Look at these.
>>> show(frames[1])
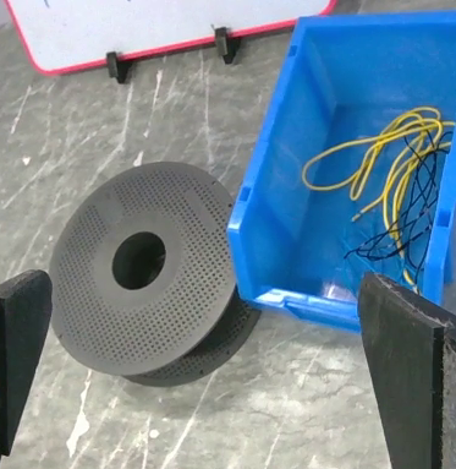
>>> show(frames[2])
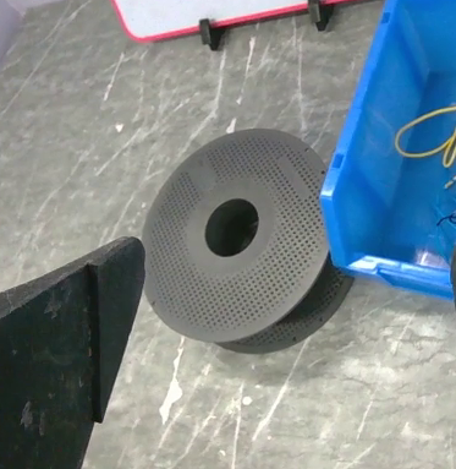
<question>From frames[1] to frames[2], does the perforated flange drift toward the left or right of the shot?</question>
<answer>right</answer>
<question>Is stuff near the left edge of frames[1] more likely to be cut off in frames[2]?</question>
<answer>no</answer>
